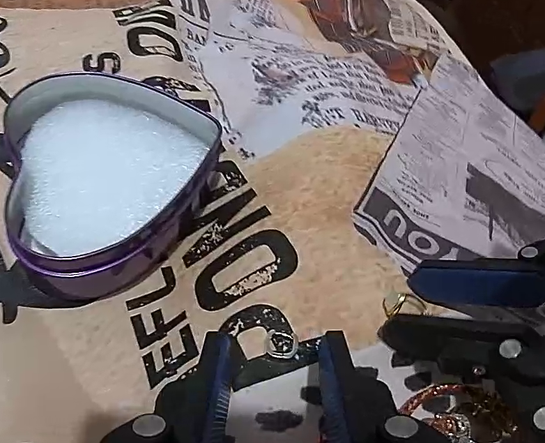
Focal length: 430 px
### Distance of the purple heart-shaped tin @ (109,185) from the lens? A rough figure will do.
About 7 in

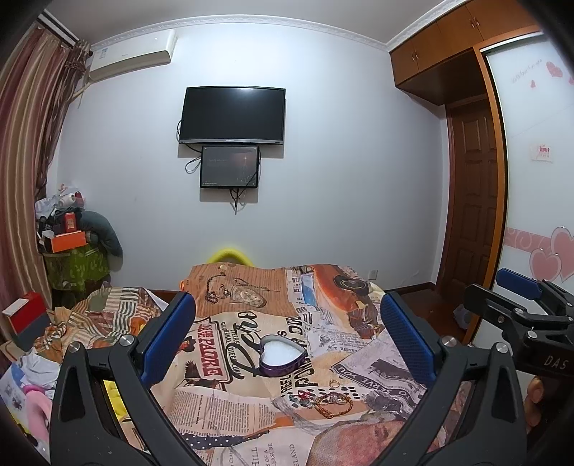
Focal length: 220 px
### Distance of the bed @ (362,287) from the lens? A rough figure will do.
About 34 in

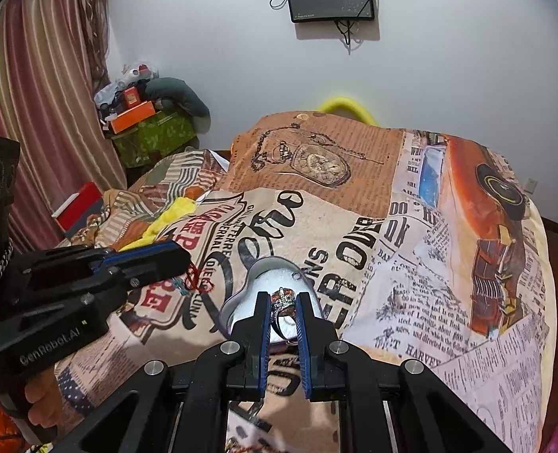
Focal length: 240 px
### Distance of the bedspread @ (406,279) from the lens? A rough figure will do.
About 10 in

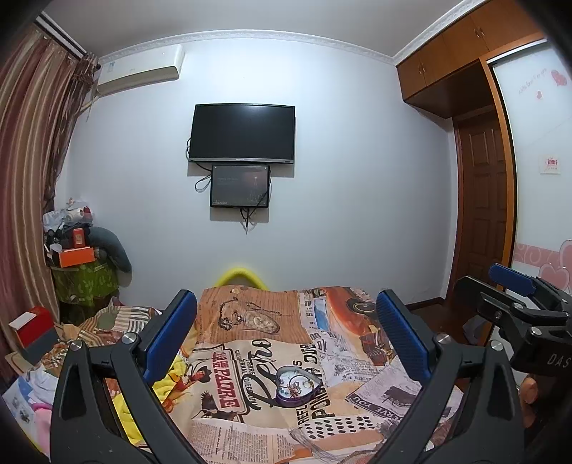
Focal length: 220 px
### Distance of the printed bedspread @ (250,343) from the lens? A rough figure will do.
About 23 in

